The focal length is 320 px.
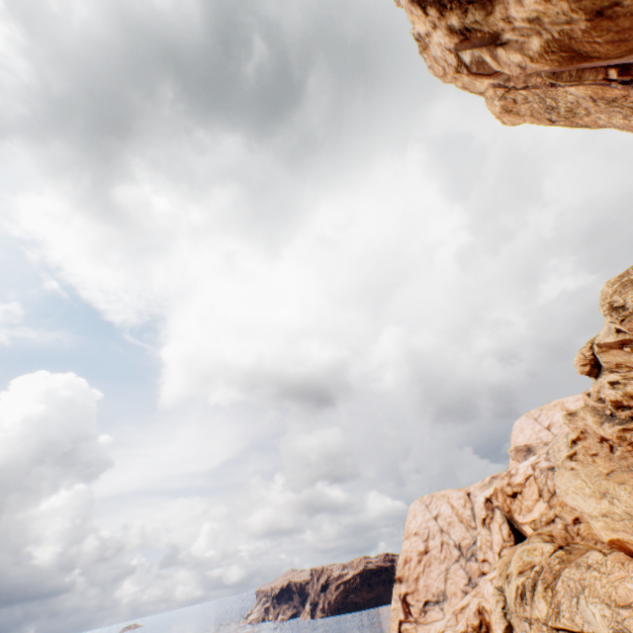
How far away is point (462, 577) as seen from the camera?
242 feet

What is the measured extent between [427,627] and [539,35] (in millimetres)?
101599

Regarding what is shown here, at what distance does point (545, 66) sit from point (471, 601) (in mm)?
78751

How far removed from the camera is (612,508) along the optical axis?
3647 centimetres

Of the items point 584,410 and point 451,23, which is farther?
point 584,410

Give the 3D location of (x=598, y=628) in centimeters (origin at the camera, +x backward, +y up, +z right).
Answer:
(-3309, -3263, 2953)

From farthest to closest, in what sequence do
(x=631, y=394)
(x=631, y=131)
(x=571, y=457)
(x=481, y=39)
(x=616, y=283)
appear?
(x=571, y=457) > (x=631, y=394) > (x=616, y=283) > (x=631, y=131) > (x=481, y=39)

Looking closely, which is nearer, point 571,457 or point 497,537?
point 571,457

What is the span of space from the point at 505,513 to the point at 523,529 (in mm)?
6690

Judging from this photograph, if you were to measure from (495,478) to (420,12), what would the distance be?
95738 millimetres

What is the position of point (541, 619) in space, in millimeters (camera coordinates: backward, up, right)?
(-37031, -35469, 26327)

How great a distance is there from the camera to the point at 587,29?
399 centimetres

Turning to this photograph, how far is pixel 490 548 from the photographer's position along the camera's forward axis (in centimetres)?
6322

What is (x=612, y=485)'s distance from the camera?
36.5 metres

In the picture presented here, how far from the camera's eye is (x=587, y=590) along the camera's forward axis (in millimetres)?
35656

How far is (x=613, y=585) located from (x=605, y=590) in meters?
1.08

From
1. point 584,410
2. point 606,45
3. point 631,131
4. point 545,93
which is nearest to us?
point 606,45

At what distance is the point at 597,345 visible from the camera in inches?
1179

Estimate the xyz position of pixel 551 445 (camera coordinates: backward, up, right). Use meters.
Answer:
(-61.00, -24.88, 45.27)

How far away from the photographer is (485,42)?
5207 millimetres

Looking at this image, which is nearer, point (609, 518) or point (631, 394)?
point (631, 394)

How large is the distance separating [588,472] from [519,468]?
25.0m

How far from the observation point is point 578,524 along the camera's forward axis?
4519 cm
